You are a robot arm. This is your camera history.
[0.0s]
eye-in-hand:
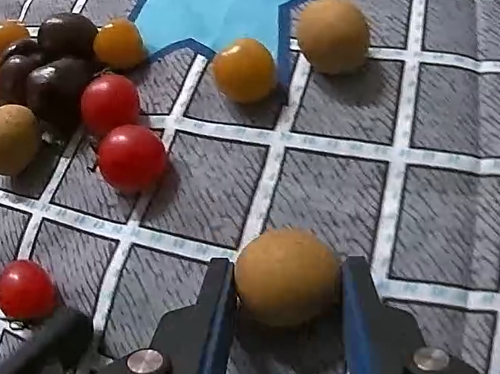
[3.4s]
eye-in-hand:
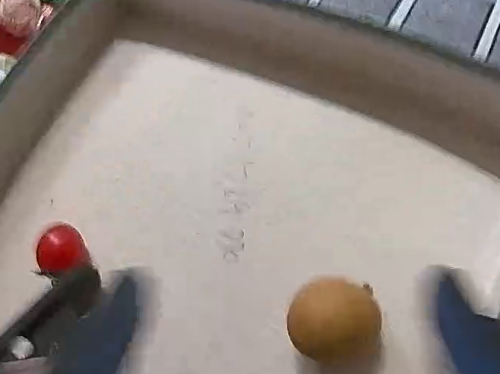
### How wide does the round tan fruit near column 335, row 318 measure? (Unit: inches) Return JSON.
{"estimate_in": 1.0}

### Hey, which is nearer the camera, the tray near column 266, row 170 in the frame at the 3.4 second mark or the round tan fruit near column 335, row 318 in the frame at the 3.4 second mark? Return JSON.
{"estimate": "round tan fruit"}

